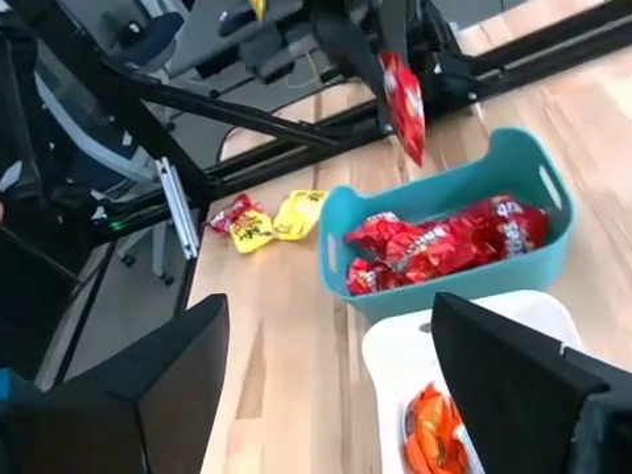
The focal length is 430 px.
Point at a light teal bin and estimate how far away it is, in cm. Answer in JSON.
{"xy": [515, 170], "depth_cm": 40.1}
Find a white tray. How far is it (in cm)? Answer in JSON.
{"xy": [397, 347], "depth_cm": 33.6}
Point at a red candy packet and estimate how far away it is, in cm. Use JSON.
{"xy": [403, 90], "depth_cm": 30.7}
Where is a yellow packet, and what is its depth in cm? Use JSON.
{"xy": [301, 209], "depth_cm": 56.0}
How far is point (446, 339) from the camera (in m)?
0.10
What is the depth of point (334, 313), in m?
0.45
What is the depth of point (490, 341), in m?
0.08
